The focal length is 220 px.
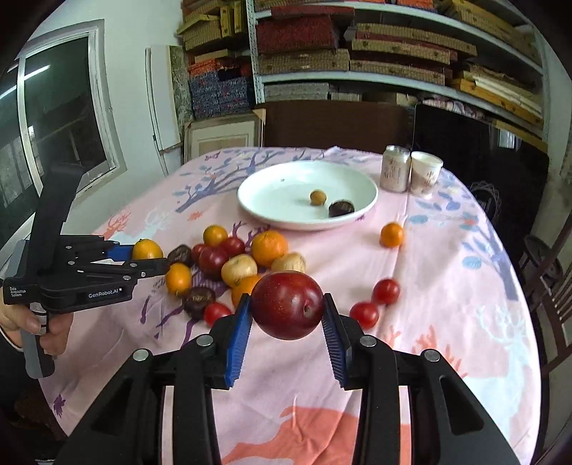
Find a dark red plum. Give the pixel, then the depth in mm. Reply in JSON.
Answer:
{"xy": [288, 305], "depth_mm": 101}

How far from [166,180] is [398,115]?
3.662 feet

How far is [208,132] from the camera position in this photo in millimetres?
1308

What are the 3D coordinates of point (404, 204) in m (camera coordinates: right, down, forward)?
(0.231, -0.077, 0.385)

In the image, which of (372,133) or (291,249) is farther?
(372,133)

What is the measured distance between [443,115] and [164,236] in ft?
4.009

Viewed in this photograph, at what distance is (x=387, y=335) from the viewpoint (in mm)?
193

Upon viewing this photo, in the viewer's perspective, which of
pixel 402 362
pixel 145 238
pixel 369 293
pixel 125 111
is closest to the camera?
pixel 402 362

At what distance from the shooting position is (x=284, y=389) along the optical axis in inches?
6.48

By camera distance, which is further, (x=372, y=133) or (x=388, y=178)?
(x=372, y=133)

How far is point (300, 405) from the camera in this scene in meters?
0.152

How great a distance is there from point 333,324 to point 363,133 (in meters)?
1.211

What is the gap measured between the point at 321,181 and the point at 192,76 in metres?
1.583

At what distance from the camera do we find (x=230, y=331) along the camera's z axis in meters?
0.080

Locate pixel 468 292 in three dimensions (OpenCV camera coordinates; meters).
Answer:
(0.233, 0.063, 0.207)

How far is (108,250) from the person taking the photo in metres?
0.179

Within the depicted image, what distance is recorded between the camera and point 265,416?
0.144 metres

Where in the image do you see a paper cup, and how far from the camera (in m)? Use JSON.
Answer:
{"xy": [425, 174], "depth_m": 0.367}

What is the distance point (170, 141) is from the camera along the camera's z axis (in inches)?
52.55
